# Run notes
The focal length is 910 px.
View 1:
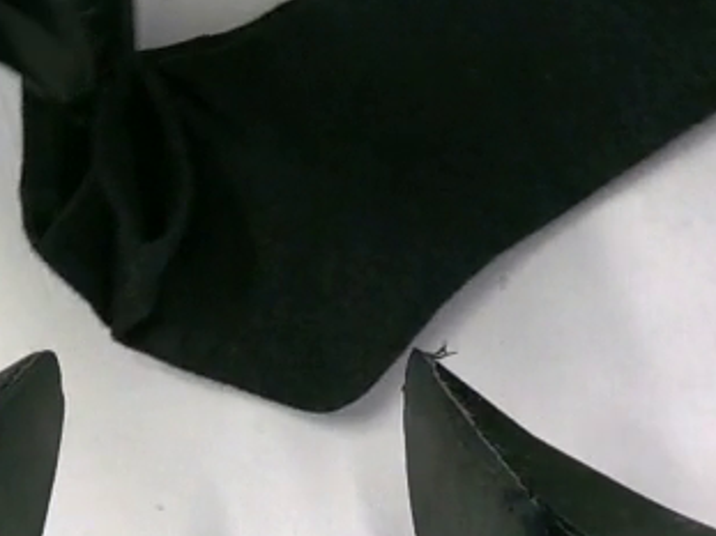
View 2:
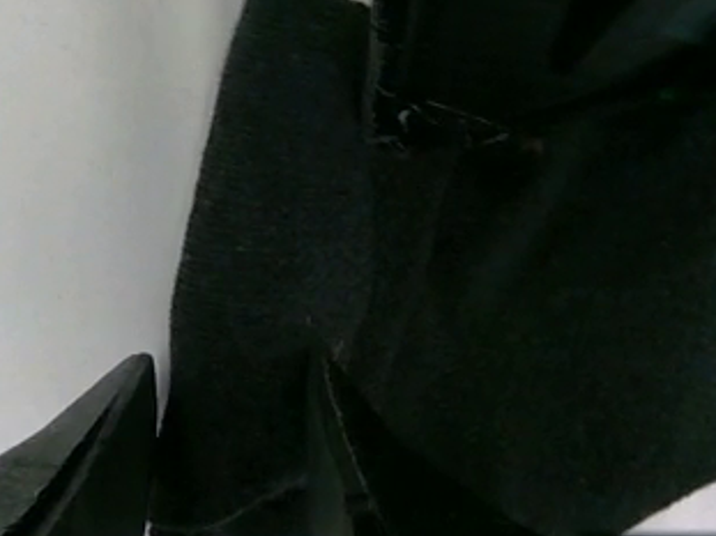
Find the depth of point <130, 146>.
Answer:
approx. 14.8cm
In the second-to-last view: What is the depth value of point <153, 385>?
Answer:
approx. 24.8cm
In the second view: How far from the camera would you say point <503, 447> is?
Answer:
approx. 16.6cm
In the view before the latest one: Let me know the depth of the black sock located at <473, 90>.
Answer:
approx. 23.3cm
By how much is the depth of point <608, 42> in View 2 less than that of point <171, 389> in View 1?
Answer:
14.3cm
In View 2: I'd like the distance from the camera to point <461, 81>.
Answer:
approx. 12.0cm
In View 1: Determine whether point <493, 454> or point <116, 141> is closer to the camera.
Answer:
point <493, 454>
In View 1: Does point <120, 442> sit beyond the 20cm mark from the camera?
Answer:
yes
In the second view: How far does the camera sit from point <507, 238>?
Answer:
approx. 15.4cm
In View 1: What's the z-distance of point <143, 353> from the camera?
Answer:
approx. 24.2cm
